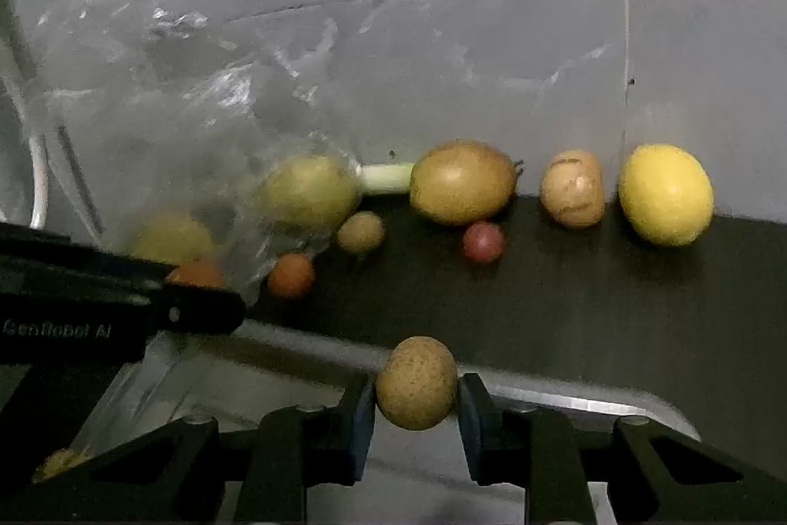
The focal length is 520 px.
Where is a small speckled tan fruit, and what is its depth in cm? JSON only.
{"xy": [415, 384], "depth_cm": 14.0}
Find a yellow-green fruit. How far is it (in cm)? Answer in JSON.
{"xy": [664, 191], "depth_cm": 26.8}
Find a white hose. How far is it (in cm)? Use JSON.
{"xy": [10, 70], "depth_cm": 36.8}
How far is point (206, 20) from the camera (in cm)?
31.7
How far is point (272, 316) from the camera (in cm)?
30.2
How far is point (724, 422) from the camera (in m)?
0.21
